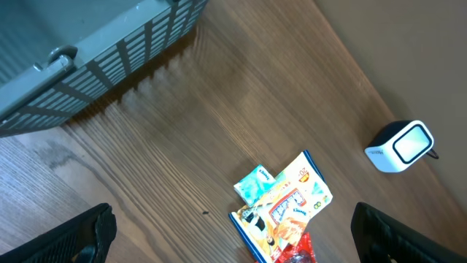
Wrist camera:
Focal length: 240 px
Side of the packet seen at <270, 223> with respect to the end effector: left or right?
right
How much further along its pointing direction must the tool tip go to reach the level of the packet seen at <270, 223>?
284 mm
